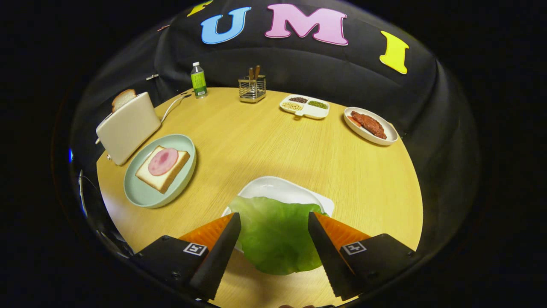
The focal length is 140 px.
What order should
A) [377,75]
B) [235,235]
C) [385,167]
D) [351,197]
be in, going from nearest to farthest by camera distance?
[235,235] < [351,197] < [385,167] < [377,75]

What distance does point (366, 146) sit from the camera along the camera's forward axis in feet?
1.029

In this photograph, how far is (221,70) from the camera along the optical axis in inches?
22.34

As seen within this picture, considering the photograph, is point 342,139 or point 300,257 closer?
point 300,257

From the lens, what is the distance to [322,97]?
1.873 feet

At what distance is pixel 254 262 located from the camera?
0.116 m

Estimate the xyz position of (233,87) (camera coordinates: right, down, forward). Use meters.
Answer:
(-0.244, -0.458, 0.647)

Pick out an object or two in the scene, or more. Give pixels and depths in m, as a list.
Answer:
- lettuce leaf [275, 235]: 0.141 m
- white tray [277, 188]: 0.218 m

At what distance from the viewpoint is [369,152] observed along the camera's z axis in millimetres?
299

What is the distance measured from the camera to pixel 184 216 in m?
0.167

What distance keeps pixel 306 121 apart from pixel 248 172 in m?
0.245

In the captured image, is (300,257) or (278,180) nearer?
(300,257)

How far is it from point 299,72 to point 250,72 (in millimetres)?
287

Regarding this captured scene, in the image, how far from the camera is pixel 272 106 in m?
0.447

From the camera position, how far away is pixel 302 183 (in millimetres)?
231

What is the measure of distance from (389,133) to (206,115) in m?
0.607

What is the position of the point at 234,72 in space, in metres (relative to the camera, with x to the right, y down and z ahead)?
(-0.224, -0.518, 0.571)

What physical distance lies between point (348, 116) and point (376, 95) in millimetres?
299
